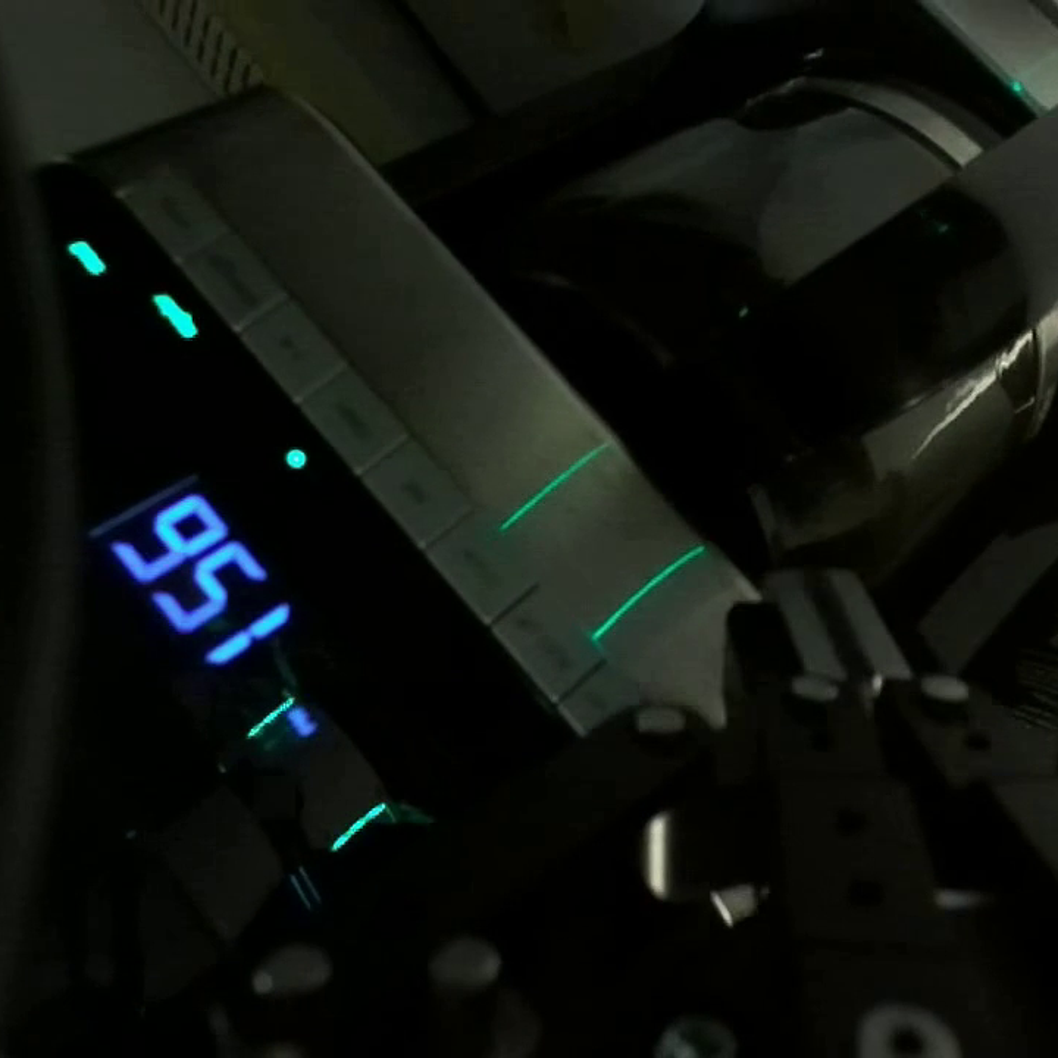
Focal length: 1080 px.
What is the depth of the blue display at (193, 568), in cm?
16.4
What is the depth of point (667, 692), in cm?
17.7
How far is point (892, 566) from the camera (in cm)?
29.5
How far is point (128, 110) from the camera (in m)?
0.70
